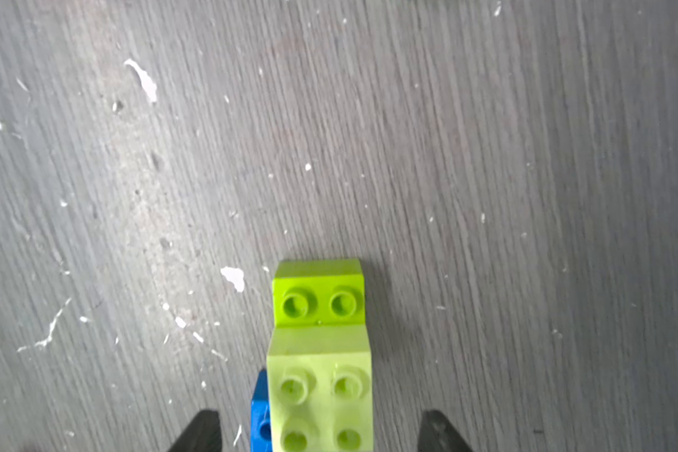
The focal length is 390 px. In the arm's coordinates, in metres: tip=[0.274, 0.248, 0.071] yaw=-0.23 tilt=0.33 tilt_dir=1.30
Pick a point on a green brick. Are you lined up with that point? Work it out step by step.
Green brick: pixel (320, 357)
Spot straight below the gripper: (336, 387)
Gap right in the picture ≈ -0.005 m
Gap up in the picture ≈ 0.008 m
Picture right, in the arm's axes = (cos(yaw), sin(yaw)) = (cos(-0.23), sin(-0.23)) = (0.974, -0.228)
Picture up, in the arm's axes = (-sin(yaw), cos(yaw)) = (0.228, 0.974)
Move = gap right · picture right + gap up · picture up = -0.005 · (0.974, -0.228) + 0.008 · (0.228, 0.974) = (-0.003, 0.009) m
New position = tip + move = (0.274, 0.248) + (-0.003, 0.009) = (0.271, 0.257) m
Distance to move = √((-0.003)² + 0.009²) = 0.009 m
Lined up (within 0.02 m)? 0.009 < 0.02, so yes
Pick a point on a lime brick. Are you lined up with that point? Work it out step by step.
Lime brick: pixel (316, 288)
Spot straight below the gripper: (336, 387)
Gap right in the picture ≈ -0.007 m
Gap up in the picture ≈ 0.021 m
Picture right, in the arm's axes = (cos(yaw), sin(yaw)) = (cos(-0.23), sin(-0.23)) = (0.974, -0.228)
Picture up, in the arm's axes = (-sin(yaw), cos(yaw)) = (0.228, 0.974)
Move = gap right · picture right + gap up · picture up = -0.007 · (0.974, -0.228) + 0.021 · (0.228, 0.974) = (-0.002, 0.022) m
New position = tip + move = (0.274, 0.248) + (-0.002, 0.022) = (0.272, 0.270) m
Distance to move = √((-0.002)² + 0.022²) = 0.022 m
Lined up (within 0.02 m)? 0.022 ≥ 0.02, so no
